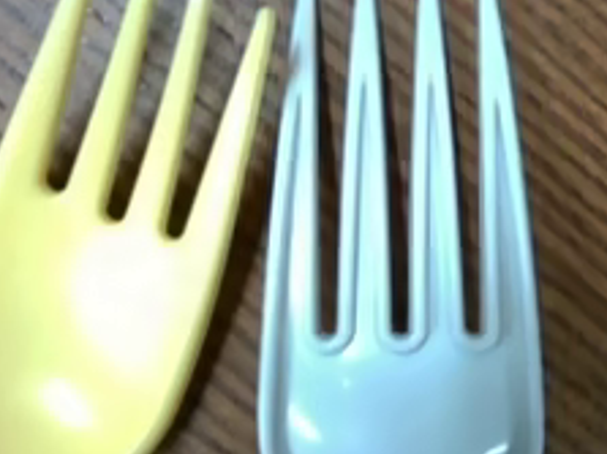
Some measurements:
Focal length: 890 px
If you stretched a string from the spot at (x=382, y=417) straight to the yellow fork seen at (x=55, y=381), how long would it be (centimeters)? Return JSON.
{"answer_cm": 3}
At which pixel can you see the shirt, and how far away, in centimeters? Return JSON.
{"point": null, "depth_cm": null}
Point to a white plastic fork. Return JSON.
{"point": [406, 400]}
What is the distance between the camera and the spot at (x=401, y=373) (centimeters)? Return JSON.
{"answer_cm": 9}
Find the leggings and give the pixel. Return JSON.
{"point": null}
